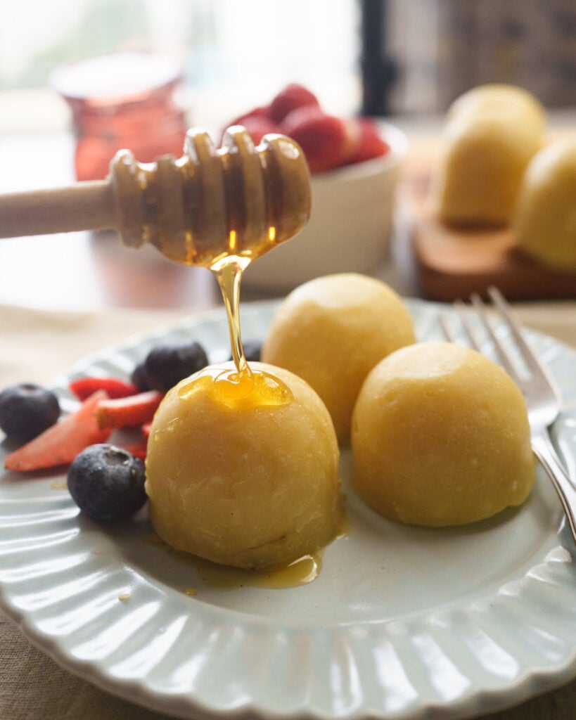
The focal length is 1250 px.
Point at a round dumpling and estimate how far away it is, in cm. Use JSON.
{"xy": [244, 468], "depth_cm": 29.2}
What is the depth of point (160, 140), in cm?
46.3
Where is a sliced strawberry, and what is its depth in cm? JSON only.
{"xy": [61, 439], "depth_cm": 32.5}
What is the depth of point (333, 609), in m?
0.282
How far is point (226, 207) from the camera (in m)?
0.262
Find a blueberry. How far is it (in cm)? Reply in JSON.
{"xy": [107, 482], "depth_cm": 29.8}
